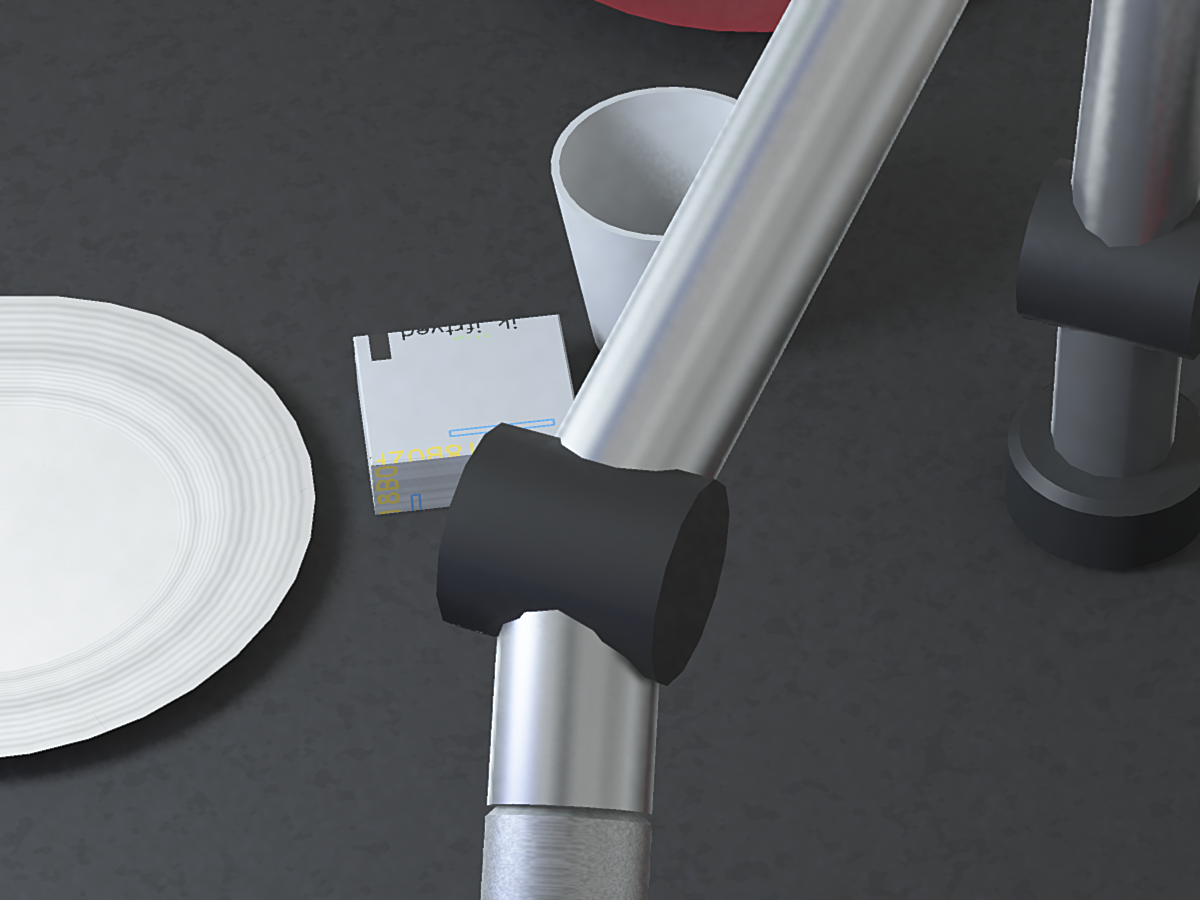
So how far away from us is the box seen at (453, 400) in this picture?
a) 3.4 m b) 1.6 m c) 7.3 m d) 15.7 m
b) 1.6 m
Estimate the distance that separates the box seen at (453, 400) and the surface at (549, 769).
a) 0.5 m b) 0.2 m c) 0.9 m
a) 0.5 m
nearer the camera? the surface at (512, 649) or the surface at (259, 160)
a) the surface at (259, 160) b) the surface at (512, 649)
b) the surface at (512, 649)
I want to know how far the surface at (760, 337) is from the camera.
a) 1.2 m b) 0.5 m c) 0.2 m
a) 1.2 m
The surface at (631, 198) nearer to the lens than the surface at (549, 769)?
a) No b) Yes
a) No
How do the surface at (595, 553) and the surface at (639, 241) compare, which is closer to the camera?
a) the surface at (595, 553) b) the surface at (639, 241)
a) the surface at (595, 553)
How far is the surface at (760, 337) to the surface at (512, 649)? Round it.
0.1 m.
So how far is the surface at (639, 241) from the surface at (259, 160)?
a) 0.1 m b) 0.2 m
b) 0.2 m
